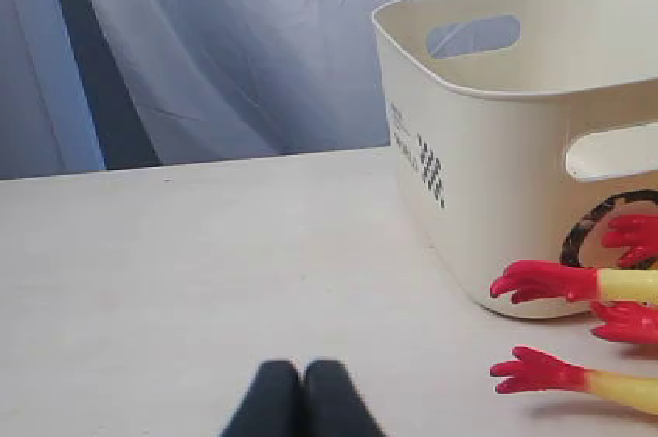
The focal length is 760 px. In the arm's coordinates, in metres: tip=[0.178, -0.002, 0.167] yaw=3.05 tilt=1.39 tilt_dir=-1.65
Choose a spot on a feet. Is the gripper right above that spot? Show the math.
Feet: pixel (534, 369)
Spot straight below the gripper: below the picture
Offset right in the picture ≈ 0.098 m
Offset up in the picture ≈ 0.192 m
Picture right, in the arm's axes = (cos(yaw), sin(yaw)) = (cos(3.05), sin(3.05)) = (-0.996, 0.091)
Picture up, in the arm's axes = (-sin(yaw), cos(yaw)) = (-0.091, -0.996)
Move = offset right * picture right + offset up * picture up = 0.098 * (-0.996, 0.091) + 0.192 * (-0.091, -0.996) = (-0.115, -0.182) m
Target = tip + move = (0.178, -0.002) + (-0.115, -0.182) = (0.063, -0.184) m
Length of the move = sqrt((-0.115)^2 + (-0.182)^2) = 0.215 m
Lined up (within 0.02 m)? 0.215 >= 0.02, so no
